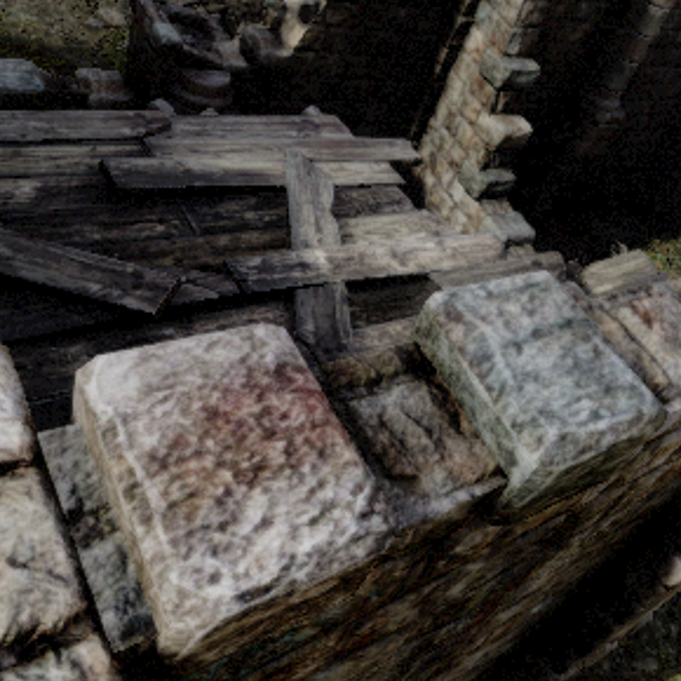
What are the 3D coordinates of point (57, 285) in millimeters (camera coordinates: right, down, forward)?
(-1594, -334, 4748)

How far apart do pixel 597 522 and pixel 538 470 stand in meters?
1.81

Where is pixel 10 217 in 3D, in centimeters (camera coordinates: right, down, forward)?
(-207, -81, 531)

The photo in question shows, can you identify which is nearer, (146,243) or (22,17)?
(146,243)

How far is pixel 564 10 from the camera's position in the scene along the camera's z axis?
14.1 metres

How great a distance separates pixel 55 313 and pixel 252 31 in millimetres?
8990

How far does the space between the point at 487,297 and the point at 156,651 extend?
1.51 m

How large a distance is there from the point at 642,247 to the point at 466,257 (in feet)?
48.8

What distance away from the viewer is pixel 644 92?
1732 centimetres

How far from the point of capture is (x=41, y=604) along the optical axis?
1833mm

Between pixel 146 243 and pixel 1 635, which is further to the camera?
pixel 146 243

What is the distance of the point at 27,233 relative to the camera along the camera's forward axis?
5.24 m

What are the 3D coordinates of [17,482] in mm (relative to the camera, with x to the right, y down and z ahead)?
(-755, 339, 2006)

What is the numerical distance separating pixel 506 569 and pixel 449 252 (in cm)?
326

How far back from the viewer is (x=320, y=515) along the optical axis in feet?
6.47

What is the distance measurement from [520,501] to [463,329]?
60cm

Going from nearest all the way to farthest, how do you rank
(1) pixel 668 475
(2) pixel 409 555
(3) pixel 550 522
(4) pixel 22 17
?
(2) pixel 409 555, (3) pixel 550 522, (1) pixel 668 475, (4) pixel 22 17

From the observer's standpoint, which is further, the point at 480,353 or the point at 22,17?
the point at 22,17

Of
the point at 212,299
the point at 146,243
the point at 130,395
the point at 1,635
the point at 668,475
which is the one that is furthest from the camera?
the point at 146,243

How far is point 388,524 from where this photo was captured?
200cm

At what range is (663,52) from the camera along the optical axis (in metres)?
16.5

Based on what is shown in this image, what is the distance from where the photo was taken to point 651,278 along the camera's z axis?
53.6 feet

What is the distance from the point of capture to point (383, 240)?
612 cm
